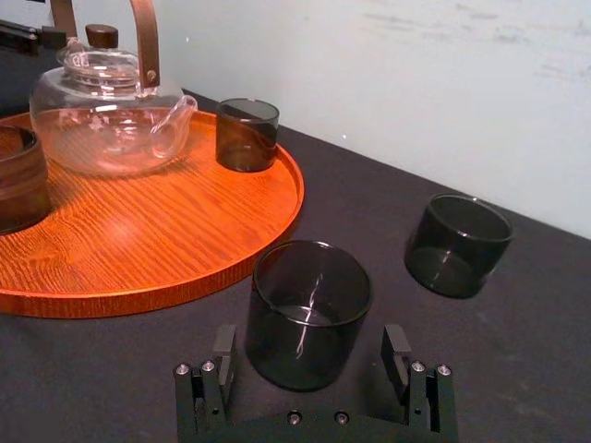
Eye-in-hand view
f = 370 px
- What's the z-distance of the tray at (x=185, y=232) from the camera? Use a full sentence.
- From the lens, the tray at (x=185, y=232) is about 29.7 centimetres away.
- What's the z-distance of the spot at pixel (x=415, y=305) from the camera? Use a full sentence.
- From the lens, the spot at pixel (x=415, y=305) is about 27.2 centimetres away.
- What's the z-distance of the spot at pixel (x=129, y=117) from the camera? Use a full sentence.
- From the lens, the spot at pixel (x=129, y=117) is about 31.8 centimetres away.
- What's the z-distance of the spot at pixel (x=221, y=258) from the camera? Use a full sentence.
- From the lens, the spot at pixel (x=221, y=258) is about 27.7 centimetres away.
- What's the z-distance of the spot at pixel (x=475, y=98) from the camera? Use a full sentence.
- From the lens, the spot at pixel (x=475, y=98) is about 40.2 centimetres away.
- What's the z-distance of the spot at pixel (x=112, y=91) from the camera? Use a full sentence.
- From the lens, the spot at pixel (x=112, y=91) is about 31.3 centimetres away.
